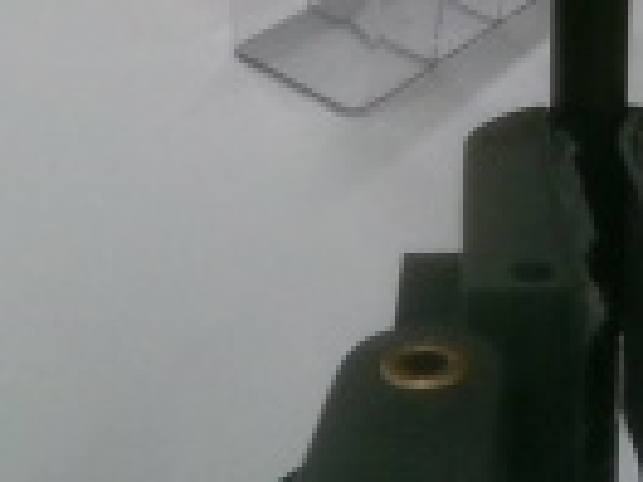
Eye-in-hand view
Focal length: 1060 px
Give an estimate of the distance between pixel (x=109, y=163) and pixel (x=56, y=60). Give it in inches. 2.2
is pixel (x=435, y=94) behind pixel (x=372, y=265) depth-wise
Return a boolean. True
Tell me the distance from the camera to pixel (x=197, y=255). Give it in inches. 11.3
